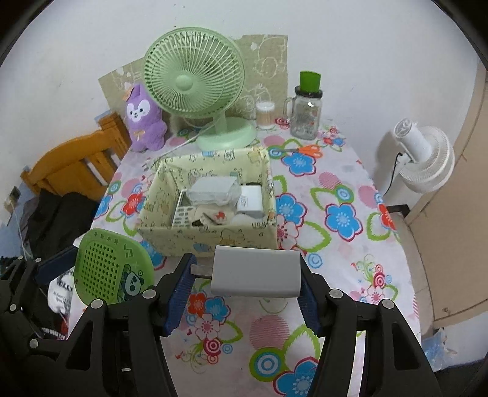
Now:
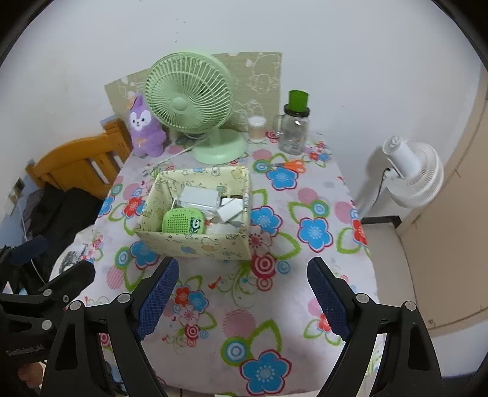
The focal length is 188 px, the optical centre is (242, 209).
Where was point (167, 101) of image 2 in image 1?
[169, 80]
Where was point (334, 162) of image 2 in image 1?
[349, 146]
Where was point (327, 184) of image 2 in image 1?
[347, 169]
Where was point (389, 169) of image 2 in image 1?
[401, 154]
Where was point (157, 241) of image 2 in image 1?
[163, 238]
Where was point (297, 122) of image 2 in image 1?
[310, 104]
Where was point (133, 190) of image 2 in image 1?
[132, 186]
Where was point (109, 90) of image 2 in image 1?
[104, 83]
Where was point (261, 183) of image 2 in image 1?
[277, 169]
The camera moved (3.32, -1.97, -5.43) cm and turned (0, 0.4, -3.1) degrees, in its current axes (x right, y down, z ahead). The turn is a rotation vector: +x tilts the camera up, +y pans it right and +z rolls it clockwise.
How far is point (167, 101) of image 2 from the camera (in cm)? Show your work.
In image 1: (169, 80)
Lens distortion: too large to triangulate
Estimated depth ≈ 32.7 cm
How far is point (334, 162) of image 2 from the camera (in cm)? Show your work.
In image 1: (349, 146)
Lens distortion: too large to triangulate
Estimated depth ≈ 50.1 cm
